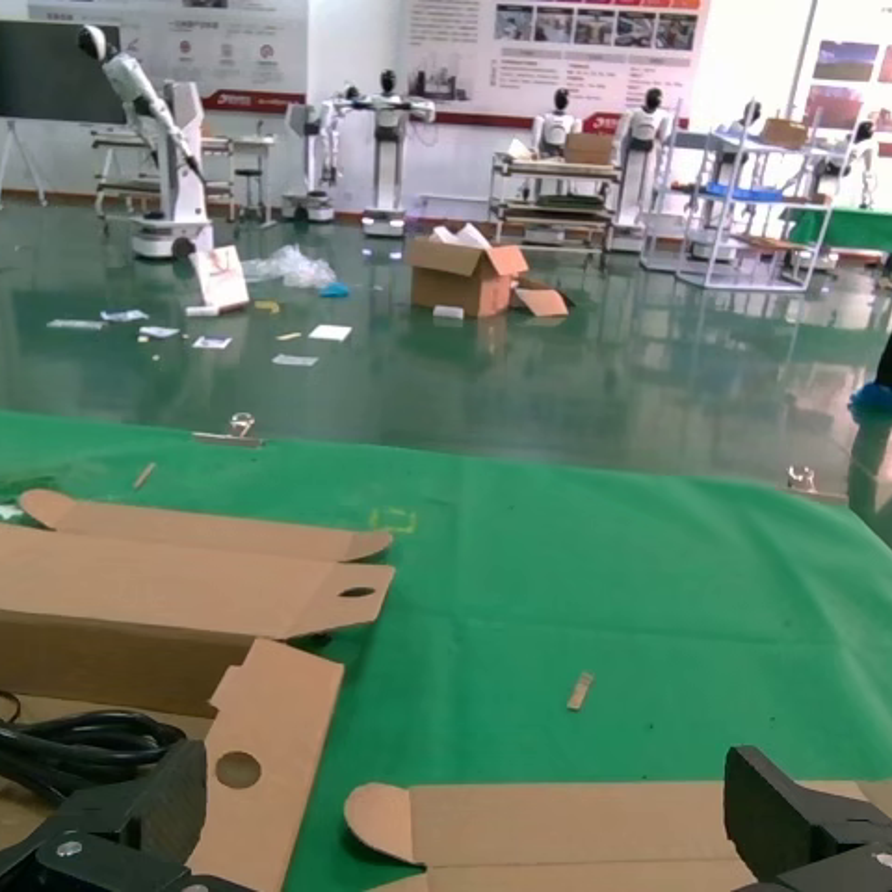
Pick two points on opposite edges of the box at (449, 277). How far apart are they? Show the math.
Physical size ~ 56.6 cm
Edges: (413, 274), (511, 283)
Size in the image = sqrt((511 - 413)**2 + (283 - 274)**2) = 98 px
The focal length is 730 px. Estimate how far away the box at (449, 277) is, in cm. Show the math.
Distance from the camera = focal length * physical size / size in the image = 730 * 56.6 / 98 = 421.6 cm
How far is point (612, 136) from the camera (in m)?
5.305
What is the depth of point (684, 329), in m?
4.122
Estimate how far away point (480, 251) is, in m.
3.989
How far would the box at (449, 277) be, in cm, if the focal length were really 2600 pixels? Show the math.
Distance from the camera = focal length * physical size / size in the image = 2600 * 56.6 / 98 = 1501.6 cm
